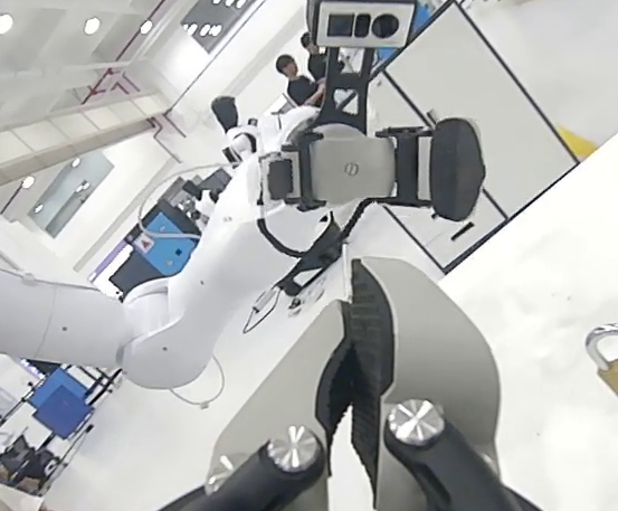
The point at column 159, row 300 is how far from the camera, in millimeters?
Approx. 612 mm.
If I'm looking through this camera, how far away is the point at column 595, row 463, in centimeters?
Approx. 31.3 cm.
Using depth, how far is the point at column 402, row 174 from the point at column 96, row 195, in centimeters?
Approx. 584.6 cm.
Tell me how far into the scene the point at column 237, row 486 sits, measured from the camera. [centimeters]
Approx. 7.6 cm.
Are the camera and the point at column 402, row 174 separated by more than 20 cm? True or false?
True.
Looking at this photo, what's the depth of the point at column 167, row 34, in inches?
Approx. 240.4 in.
